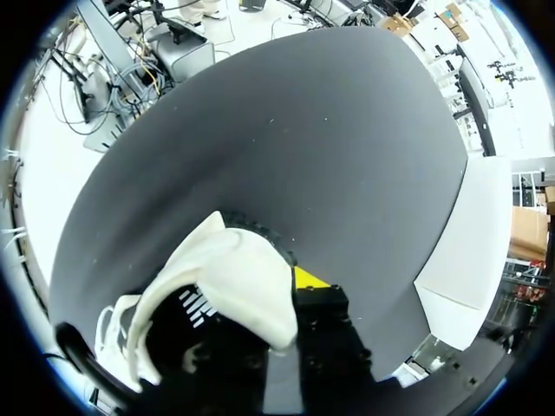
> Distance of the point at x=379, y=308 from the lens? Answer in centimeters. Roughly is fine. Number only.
20
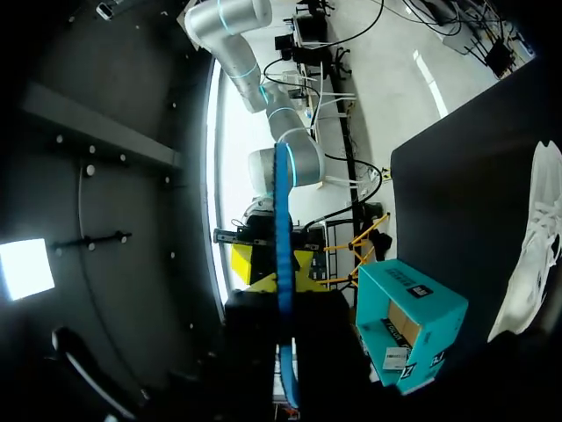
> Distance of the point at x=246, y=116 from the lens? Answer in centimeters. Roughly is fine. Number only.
316
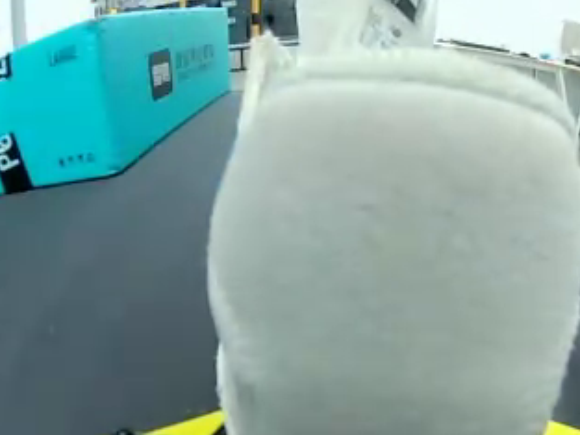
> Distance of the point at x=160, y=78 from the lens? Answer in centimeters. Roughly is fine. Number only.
43
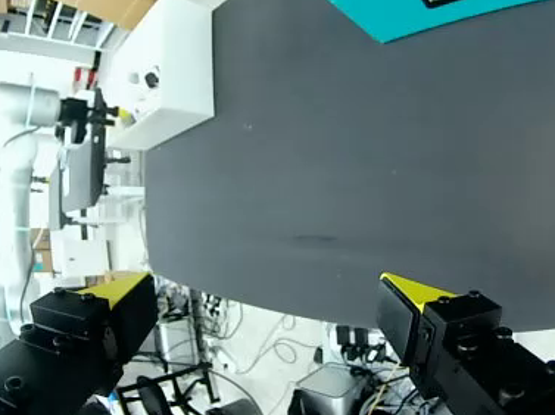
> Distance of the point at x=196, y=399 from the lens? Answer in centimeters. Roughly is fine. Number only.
222
